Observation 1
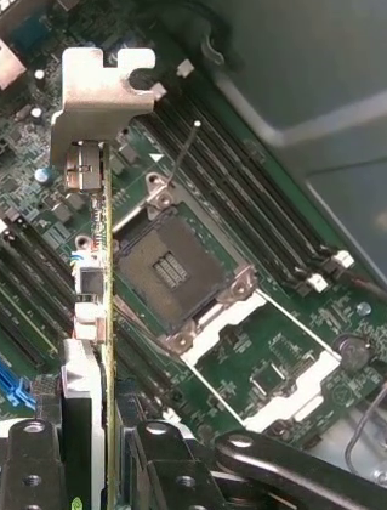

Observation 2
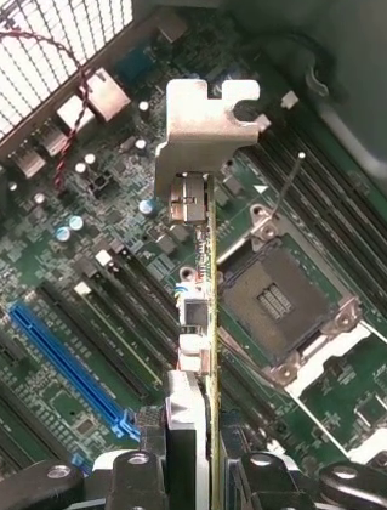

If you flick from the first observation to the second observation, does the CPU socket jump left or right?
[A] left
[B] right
[B] right
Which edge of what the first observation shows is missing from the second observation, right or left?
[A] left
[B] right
[B] right
